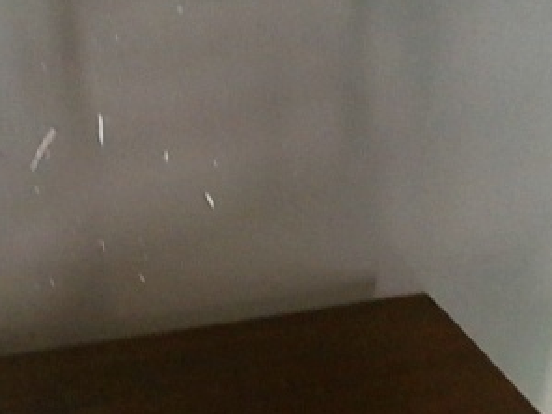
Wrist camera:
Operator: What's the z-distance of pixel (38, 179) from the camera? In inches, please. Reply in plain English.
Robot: 10.0 in, roughly.
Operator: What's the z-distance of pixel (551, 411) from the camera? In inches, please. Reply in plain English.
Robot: 15.8 in, roughly.
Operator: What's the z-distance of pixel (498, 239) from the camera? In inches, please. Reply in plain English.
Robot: 13.2 in, roughly.
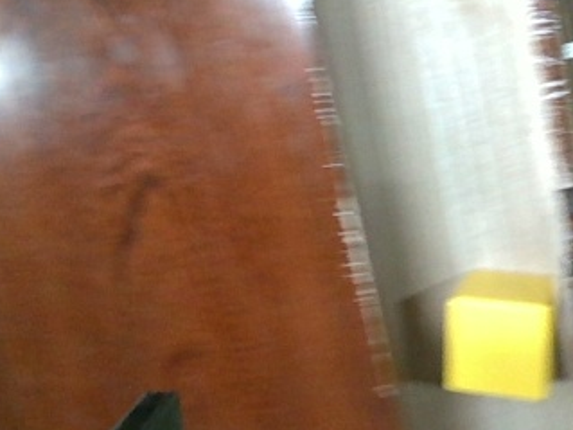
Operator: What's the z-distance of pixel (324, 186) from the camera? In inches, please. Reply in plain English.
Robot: 12.2 in, roughly.
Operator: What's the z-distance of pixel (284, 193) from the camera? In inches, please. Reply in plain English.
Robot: 12.6 in, roughly.
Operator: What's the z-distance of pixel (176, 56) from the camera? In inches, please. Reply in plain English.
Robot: 13.0 in, roughly.
